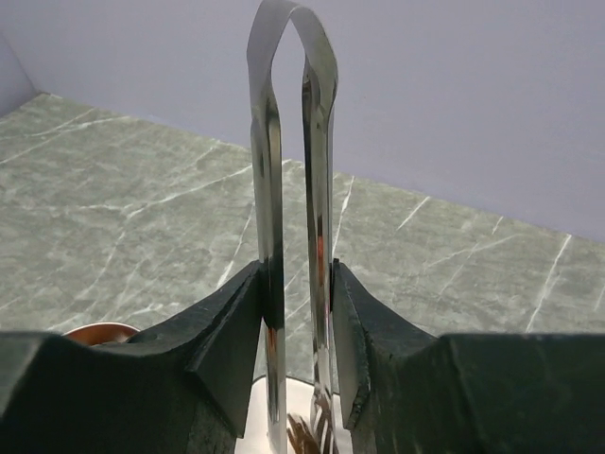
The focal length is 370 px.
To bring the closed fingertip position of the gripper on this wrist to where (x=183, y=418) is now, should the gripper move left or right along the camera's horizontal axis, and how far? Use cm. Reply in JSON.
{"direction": "left", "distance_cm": 1.6}

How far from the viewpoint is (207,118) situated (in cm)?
50.0

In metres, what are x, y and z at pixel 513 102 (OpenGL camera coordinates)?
(0.184, 0.110, -0.332)

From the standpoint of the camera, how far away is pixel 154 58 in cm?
46.9

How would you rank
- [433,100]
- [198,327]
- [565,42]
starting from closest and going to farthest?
1. [198,327]
2. [565,42]
3. [433,100]

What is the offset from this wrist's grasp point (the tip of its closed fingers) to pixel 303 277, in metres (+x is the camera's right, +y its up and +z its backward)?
(0.000, -0.033, -0.215)

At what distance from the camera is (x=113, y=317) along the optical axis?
0.34m

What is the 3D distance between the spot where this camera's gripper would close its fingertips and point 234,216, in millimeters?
282

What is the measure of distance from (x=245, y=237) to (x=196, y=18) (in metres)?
0.25

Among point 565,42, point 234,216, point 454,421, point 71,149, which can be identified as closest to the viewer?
point 454,421

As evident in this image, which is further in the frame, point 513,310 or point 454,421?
point 513,310

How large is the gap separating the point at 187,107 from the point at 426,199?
13.17 inches

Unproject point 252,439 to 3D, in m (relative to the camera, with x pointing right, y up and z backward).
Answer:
(-0.039, -0.148, -0.254)

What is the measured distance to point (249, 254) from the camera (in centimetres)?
38.4

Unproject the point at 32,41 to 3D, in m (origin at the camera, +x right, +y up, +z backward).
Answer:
(-0.409, 0.271, -0.544)

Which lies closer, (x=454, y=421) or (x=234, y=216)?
(x=454, y=421)

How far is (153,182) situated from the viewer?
458 mm

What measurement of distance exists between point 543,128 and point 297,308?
11.01 inches

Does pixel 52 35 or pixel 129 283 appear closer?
pixel 129 283

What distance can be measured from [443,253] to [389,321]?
0.32m

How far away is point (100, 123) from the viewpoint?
54.3cm

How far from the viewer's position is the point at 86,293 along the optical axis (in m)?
0.36

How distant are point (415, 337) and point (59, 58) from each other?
26.32 inches

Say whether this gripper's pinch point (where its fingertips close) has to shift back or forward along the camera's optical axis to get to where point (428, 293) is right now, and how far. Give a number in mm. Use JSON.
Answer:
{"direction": "forward", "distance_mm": 201}

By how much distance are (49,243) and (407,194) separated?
40.3 cm

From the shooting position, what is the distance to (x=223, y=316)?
0.09 metres

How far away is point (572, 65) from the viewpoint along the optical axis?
29.5cm
